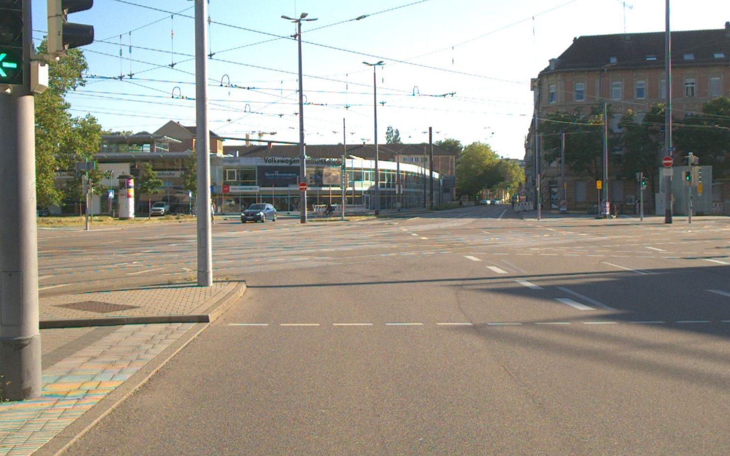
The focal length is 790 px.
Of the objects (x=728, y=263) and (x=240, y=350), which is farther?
(x=728, y=263)

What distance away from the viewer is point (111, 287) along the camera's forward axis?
14541 millimetres

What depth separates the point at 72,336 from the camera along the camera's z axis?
9.10 meters

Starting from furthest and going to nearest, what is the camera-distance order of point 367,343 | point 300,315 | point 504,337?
1. point 300,315
2. point 504,337
3. point 367,343

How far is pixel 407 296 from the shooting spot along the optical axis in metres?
13.6

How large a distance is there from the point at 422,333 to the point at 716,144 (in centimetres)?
7645

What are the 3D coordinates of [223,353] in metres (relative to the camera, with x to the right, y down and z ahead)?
(-1.48, 1.25, 8.25)

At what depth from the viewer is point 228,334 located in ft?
30.6

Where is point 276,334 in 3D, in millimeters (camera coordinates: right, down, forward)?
(-1061, 1217, 9489)

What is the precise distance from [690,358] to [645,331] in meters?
1.85

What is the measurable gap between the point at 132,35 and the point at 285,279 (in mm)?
13002

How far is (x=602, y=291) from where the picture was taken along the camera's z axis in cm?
1469

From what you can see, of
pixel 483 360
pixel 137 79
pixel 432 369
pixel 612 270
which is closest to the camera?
pixel 432 369

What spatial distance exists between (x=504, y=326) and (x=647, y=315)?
261cm

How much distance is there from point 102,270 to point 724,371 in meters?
14.6

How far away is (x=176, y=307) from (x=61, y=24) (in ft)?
17.8

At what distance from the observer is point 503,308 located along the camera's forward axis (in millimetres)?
12120

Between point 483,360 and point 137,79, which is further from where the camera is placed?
point 137,79

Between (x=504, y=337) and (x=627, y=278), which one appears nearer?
(x=504, y=337)

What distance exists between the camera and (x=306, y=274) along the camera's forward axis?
1702 cm

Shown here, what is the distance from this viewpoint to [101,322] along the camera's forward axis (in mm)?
9896

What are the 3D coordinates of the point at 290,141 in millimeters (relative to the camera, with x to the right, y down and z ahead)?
(-5286, -5770, 55024)

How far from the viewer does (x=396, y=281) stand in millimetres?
15983
